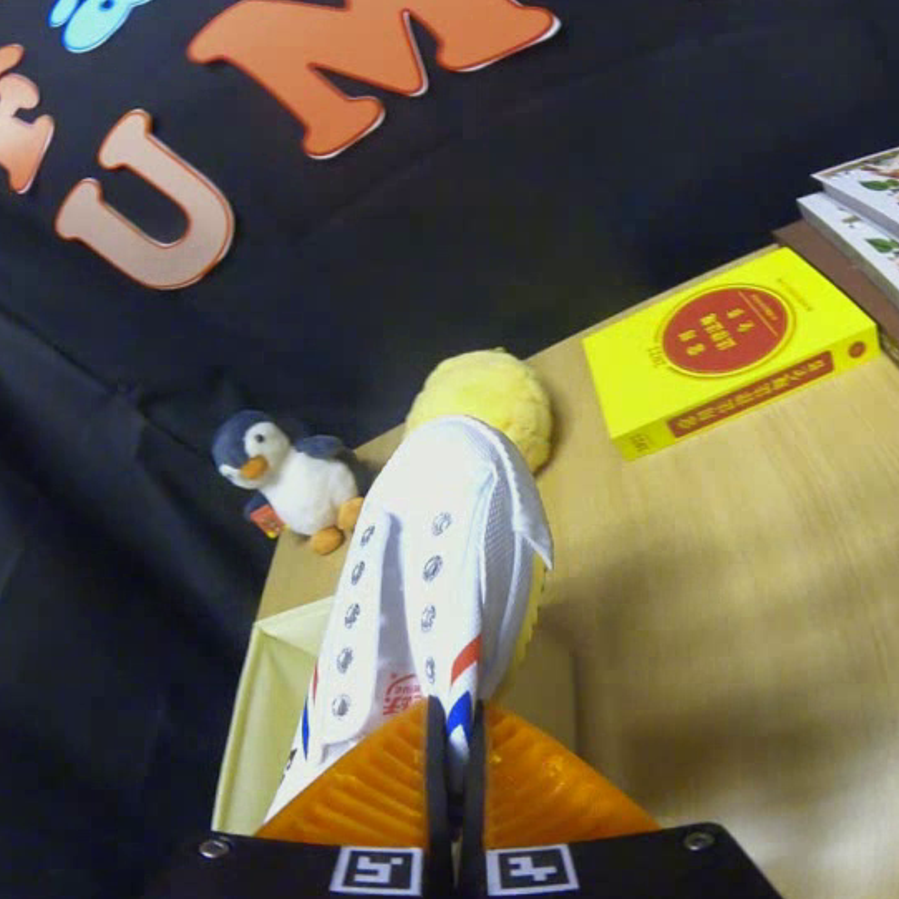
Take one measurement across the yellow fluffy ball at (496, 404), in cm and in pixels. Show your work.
Actual span: about 12.7 cm
Endpoints: (424, 385), (552, 419)
Span in the image = sqrt((552 - 424)^2 + (419 - 385)^2) = 132 px
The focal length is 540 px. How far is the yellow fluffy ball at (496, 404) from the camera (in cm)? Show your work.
Distance from the camera = focal length * actual span / span in the image = 540 * 12.7 / 132 = 52.0 cm
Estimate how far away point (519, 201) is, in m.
0.58
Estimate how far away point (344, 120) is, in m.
0.50
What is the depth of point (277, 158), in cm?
54.4
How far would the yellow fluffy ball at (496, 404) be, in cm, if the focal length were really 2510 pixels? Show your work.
Distance from the camera = focal length * actual span / span in the image = 2510 * 12.7 / 132 = 241.5 cm
